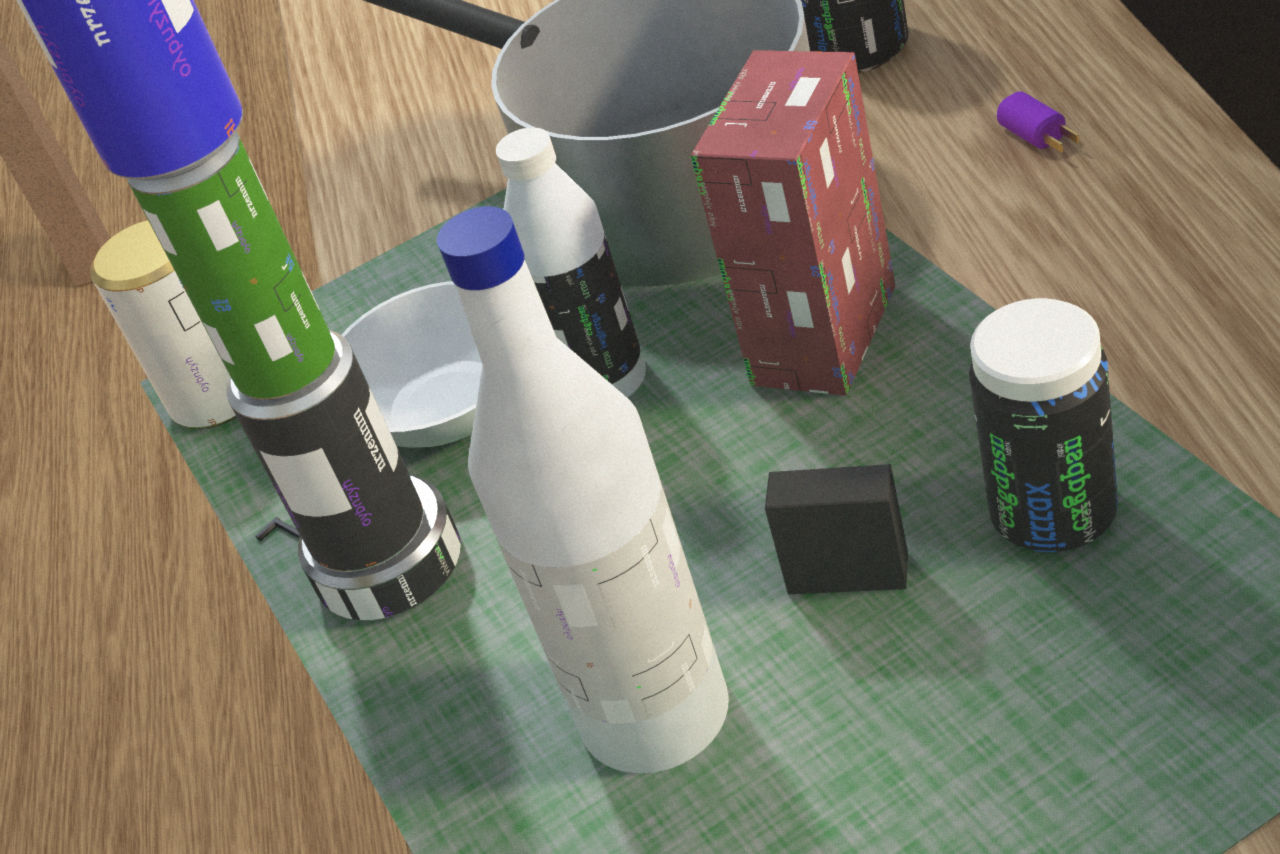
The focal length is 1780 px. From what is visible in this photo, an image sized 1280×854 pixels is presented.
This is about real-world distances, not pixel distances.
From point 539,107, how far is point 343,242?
0.17 meters

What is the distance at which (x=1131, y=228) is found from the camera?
1.05 meters

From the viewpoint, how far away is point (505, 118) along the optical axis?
1.09 m

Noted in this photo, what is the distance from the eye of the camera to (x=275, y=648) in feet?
6.70

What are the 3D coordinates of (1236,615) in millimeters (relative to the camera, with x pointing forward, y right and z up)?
(836, 280, -89)

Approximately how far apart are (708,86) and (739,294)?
303mm

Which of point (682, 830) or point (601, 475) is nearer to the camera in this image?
point (601, 475)

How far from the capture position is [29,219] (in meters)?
2.87

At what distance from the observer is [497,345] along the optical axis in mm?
696

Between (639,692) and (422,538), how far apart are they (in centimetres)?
19.4

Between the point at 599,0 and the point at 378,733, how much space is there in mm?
534

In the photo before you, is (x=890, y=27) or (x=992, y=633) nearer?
(x=992, y=633)

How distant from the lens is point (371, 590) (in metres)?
0.94

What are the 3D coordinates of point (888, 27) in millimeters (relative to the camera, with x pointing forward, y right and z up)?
(1218, 170, 274)

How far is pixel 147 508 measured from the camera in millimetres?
2276

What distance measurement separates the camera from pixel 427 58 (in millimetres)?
1396

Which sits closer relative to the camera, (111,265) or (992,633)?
(992,633)
